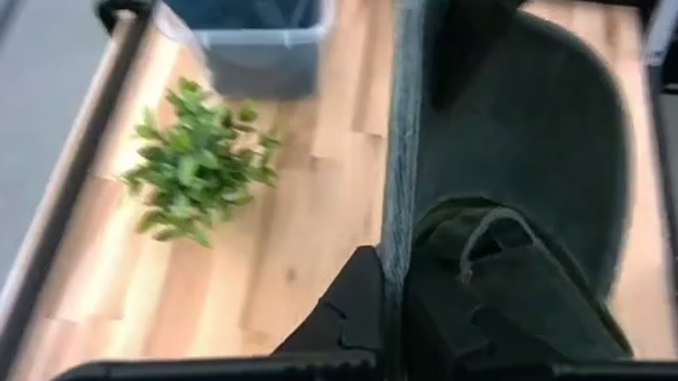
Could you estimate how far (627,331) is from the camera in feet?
1.602

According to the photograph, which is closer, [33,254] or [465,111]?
[465,111]

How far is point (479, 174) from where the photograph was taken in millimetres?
174

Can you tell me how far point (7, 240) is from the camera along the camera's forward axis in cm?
139.9

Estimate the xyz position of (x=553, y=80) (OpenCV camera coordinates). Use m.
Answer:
(0.086, -0.044, 0.173)

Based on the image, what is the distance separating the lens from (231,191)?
46.3 cm

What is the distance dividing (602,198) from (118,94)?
2.005 feet

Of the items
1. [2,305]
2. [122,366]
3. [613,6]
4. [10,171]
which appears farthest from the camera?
[10,171]

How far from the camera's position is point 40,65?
1.644m

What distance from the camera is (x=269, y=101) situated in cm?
60.6

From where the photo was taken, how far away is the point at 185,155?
422 millimetres

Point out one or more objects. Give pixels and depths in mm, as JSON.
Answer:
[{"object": "small green plant", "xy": [198, 174], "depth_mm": 443}]

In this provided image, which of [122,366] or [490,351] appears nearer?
[122,366]

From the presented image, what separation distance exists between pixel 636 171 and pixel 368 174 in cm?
35.7

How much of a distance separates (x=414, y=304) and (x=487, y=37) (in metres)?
0.101

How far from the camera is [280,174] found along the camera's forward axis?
22.29 inches

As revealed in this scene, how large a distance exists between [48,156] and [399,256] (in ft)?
5.692

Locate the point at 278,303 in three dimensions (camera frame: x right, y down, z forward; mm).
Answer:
(-69, 129, 506)
